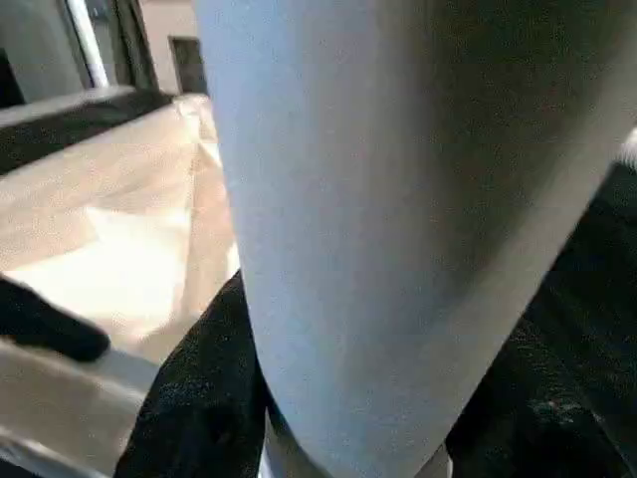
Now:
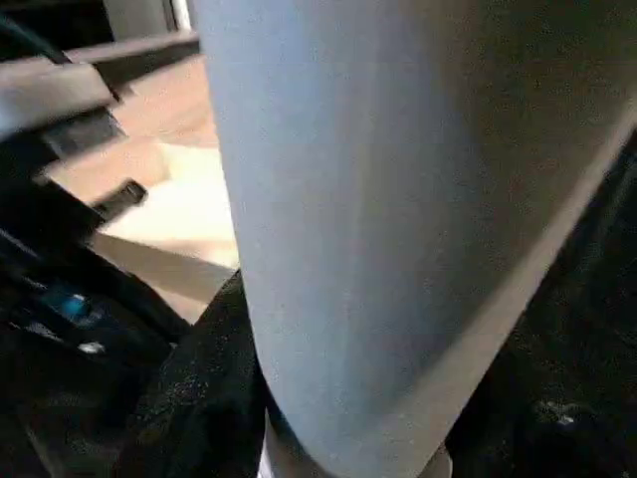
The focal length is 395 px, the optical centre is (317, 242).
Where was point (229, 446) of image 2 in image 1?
on the gripper
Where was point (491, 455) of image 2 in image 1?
on the gripper
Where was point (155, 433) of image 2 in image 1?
on the gripper
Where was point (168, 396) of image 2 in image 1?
on the gripper
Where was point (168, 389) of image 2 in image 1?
on the gripper
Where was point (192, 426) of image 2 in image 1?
on the gripper
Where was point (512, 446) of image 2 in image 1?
on the gripper
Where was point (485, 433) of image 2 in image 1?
on the gripper
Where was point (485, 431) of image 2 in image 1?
on the gripper
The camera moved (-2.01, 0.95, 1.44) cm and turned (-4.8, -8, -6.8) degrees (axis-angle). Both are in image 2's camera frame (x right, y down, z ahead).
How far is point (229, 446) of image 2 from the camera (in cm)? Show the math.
Match in image 1: it moves with the camera, so can't triangulate
Depth by eye ~ 6.5 cm
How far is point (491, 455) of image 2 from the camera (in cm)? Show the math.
Match in image 1: it moves with the camera, so can't triangulate
Depth by eye ~ 7.3 cm
